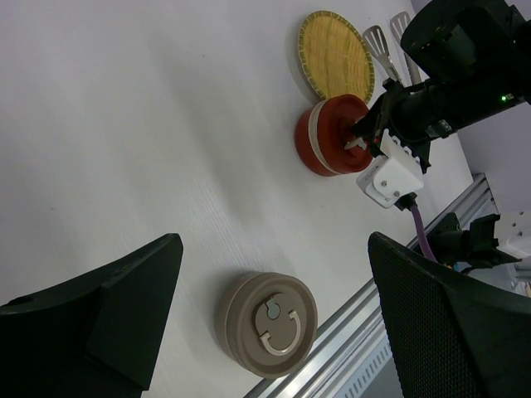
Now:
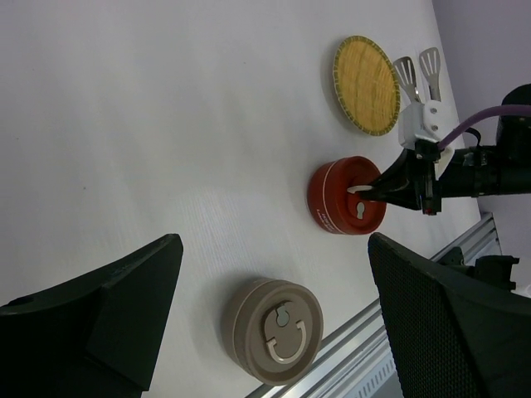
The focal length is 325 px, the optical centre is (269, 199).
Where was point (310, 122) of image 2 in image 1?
[282, 107]
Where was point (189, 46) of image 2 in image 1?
[142, 46]
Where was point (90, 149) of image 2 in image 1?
[51, 167]
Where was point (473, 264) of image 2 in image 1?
[468, 228]
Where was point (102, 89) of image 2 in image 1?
[55, 103]
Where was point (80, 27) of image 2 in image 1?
[21, 41]
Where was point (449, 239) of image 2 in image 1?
[442, 205]
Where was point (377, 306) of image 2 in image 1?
[375, 283]
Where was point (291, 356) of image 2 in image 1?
[287, 348]
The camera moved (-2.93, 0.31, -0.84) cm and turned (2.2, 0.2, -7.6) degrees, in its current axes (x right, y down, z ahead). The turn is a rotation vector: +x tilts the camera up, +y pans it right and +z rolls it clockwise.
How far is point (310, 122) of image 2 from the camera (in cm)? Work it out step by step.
In image 1: (282, 107)
Lens distortion: small
Corrected for the turn = (282, 107) rotated by (-2.2, -0.2, 7.6) degrees = (292, 123)
Disparity in x = 292 - 310 = -18 px
Pixels from centre = 292 - 269 = 23 px
Depth = (focal length · move right - pixels from centre · move ahead) / disparity = (325 · (-2.93) - 23 · (-0.84)) / (-18) = (-952.25 - (-19.32)) / (-18) = -932.93 / (-18) = 51.8 cm
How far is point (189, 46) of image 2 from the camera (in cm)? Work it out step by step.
In image 1: (142, 46)
Lens distortion: small
Corrected for the turn = (142, 46) rotated by (-2.2, -0.2, 7.6) degrees = (163, 46)
Disparity in x = 163 - 189 = -26 px
Pixels from centre = 163 - 269 = -106 px
Depth = (focal length · move right - pixels from centre · move ahead) / disparity = (325 · (-2.93) - (-106) · (-0.84)) / (-26) = (-952.25 - 89.04) / (-26) = -1041.29 / (-26) = 40.0 cm
